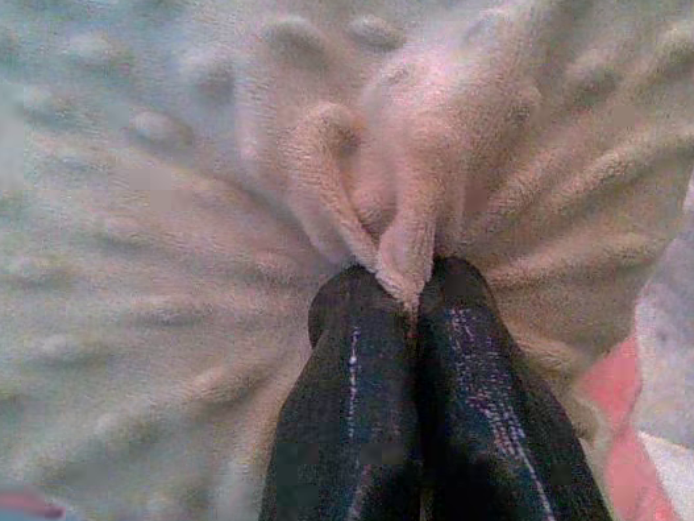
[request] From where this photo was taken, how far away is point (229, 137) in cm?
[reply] 10.2 cm.
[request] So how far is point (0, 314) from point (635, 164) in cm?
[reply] 12.3 cm.
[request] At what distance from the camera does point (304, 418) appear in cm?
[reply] 6.3 cm.
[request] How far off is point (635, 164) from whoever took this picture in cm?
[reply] 10.0 cm.
